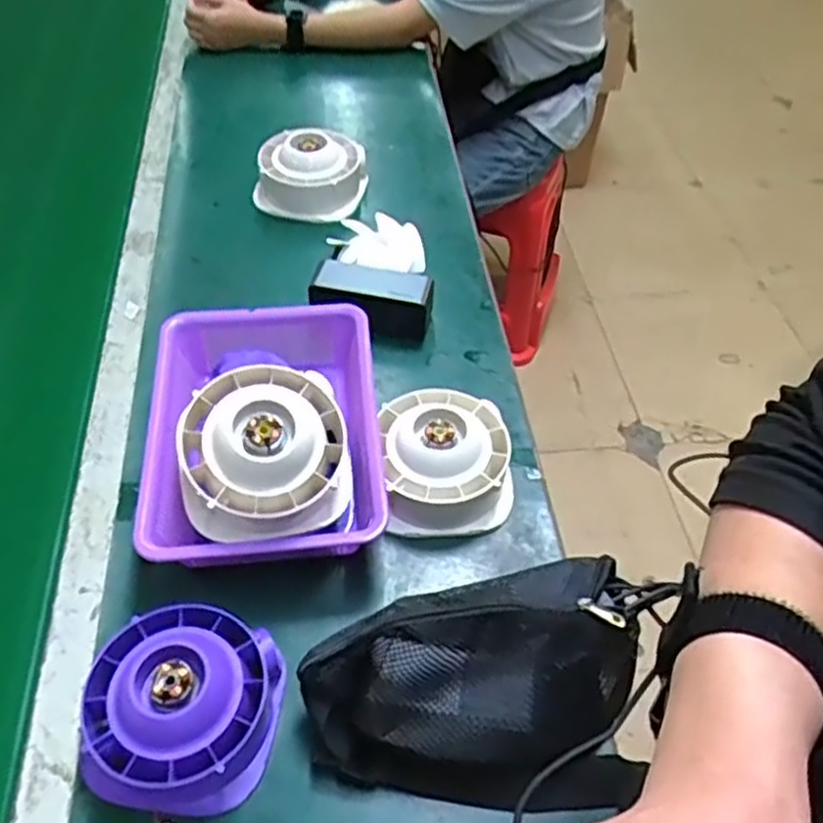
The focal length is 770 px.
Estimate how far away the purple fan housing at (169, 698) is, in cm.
55.9
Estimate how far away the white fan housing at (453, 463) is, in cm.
70.6
